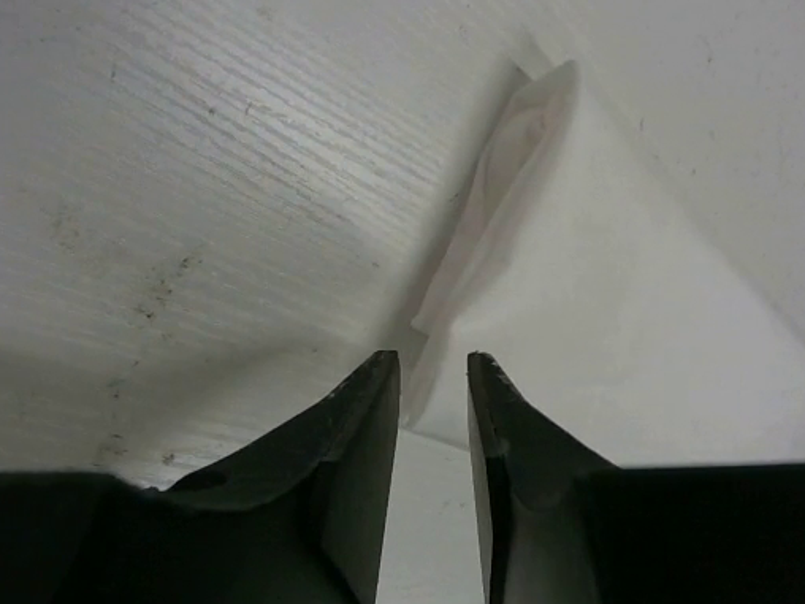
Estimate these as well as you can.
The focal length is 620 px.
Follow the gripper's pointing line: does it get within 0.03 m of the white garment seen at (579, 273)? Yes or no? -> No.
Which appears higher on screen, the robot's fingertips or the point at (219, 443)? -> In the picture, the robot's fingertips appear higher than the point at (219, 443).
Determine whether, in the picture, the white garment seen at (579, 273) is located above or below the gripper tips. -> In the picture, the white garment seen at (579, 273) is above the gripper tips.
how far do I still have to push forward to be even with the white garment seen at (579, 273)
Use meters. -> 0.045 m or so.
